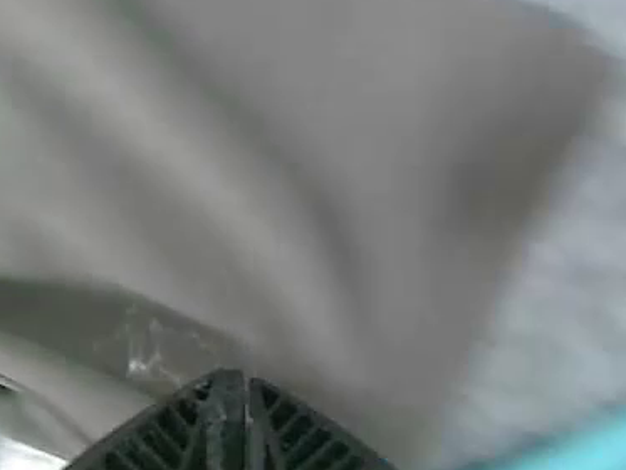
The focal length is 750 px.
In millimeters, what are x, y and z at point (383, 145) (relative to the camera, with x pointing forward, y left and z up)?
(184, -17, 22)

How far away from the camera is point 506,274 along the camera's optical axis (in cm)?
19.6

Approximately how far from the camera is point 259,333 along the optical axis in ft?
0.65

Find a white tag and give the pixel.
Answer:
(20, 467)

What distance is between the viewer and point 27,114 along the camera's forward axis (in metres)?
0.18

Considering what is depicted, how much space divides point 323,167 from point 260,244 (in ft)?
0.08

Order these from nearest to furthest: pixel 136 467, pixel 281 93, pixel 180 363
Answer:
pixel 136 467 → pixel 281 93 → pixel 180 363

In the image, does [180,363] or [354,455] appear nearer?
[354,455]

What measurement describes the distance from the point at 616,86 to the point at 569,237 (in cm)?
3.8

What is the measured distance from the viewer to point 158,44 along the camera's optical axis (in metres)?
0.17

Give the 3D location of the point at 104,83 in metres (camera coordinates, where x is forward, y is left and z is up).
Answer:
(0.176, 0.048, 0.035)

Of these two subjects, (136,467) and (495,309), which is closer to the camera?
(136,467)

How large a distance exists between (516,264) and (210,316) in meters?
0.08

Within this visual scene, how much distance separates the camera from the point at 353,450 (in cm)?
11.0

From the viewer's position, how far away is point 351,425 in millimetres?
210

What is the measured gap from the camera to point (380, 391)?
207 mm

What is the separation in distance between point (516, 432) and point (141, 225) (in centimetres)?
11.8

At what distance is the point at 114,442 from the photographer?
10.9 centimetres
